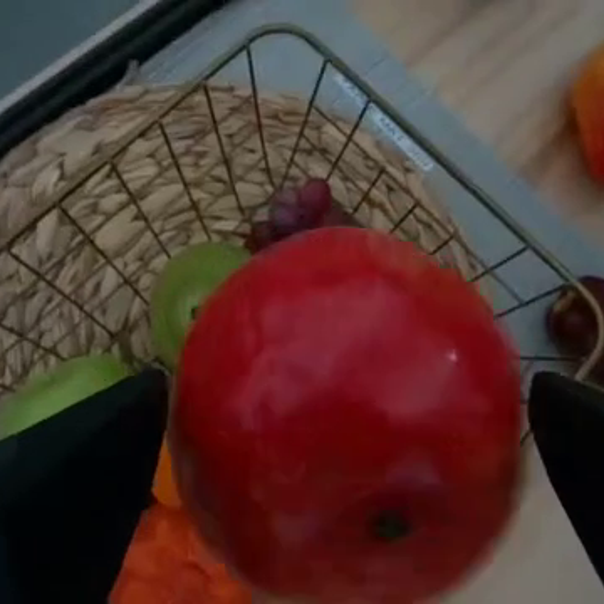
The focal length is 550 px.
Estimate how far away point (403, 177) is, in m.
0.389
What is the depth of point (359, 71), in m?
0.416
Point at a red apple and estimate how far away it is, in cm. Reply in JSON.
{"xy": [346, 411], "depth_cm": 8.6}
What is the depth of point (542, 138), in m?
0.424
